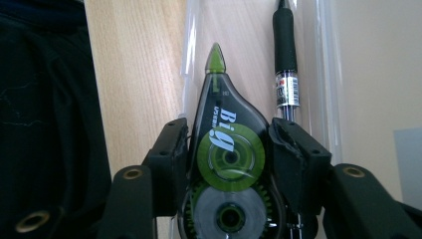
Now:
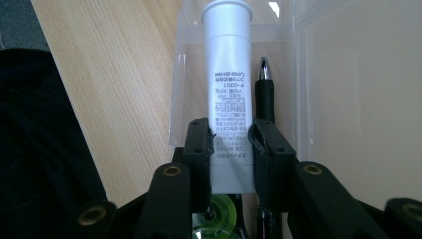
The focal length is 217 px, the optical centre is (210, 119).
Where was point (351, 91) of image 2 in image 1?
[382, 45]
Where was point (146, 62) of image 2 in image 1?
out of view
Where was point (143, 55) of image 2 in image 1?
out of view
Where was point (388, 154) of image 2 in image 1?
[416, 117]
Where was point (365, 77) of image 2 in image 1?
[401, 32]
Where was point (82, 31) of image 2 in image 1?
out of view
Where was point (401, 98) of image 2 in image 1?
out of view
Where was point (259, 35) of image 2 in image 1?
out of view
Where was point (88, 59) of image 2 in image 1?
out of view
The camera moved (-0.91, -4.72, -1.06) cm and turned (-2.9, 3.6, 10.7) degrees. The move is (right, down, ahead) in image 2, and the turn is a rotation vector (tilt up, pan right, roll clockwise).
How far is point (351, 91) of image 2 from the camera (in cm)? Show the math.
Match in image 1: (382, 45)
Lens distortion: small
Without the rotation = (382, 45) rotated by (2.9, -3.6, -10.7) degrees = (347, 7)
Parallax in y = 7 - 91 = -84 px
Pixels from centre = 7 - 119 = -112 px
Depth = (focal length × move down - pixels from centre × move ahead) / parallax = (217 × (-4.72) - (-112) × (-1.06)) / (-84) = (-1024.24 - 118.72) / (-84) = -1142.96 / (-84) = 13.6 cm
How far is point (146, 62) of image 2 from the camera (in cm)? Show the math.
Match in image 1: out of view, so can't triangulate
Estimated depth ≈ 15.5 cm
